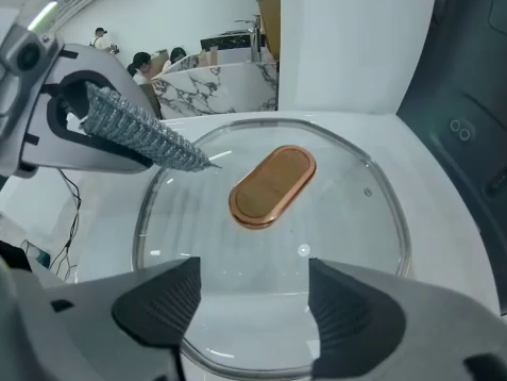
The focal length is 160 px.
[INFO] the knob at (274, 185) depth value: 106 millimetres
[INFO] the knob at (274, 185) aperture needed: 34 millimetres
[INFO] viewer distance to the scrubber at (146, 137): 77 millimetres
